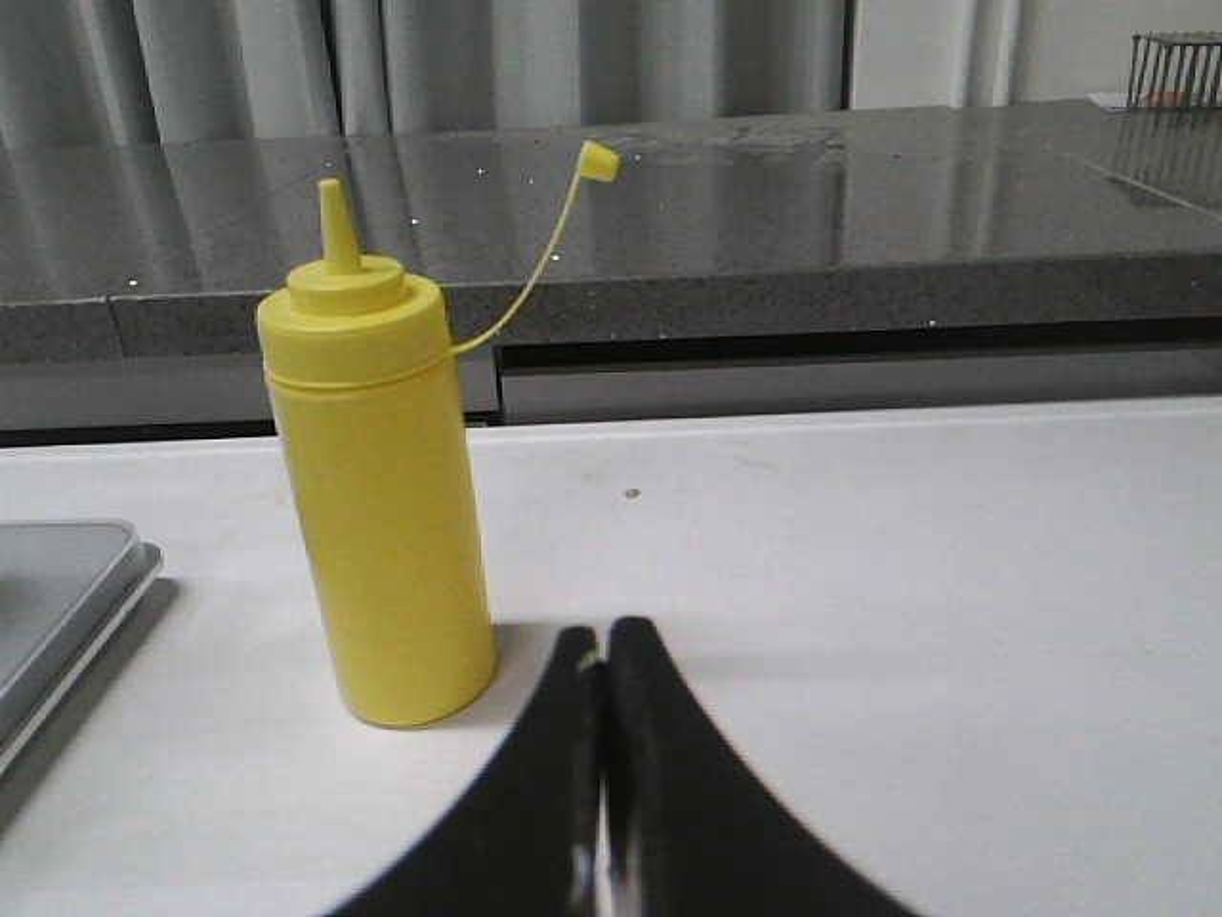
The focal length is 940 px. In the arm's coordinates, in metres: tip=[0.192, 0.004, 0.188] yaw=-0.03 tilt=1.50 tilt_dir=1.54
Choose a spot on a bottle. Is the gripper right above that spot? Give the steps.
Bottle: pixel (384, 518)
Spot straight below the gripper: below the image
Gap right in the image ≈ -0.085 m
Gap up in the image ≈ 0.187 m
Image right, in the arm's axes = (cos(yaw), sin(yaw)) = (cos(-0.03), sin(-0.03)) = (1.000, -0.030)
Image up, in the arm's axes = (-sin(yaw), cos(yaw)) = (0.030, 1.000)
Move = gap right × image right + gap up × image up = -0.085 × (1.000, -0.030) + 0.187 × (0.030, 1.000) = (-0.079, 0.190) m
Goal = tip + move = (0.192, 0.004) + (-0.079, 0.190) = (0.113, 0.194) m
Length of the move = √((-0.079)² + 0.190²) = 0.206 m
Lined up (within 0.02 m)? 0.206 ≥ 0.02, so no
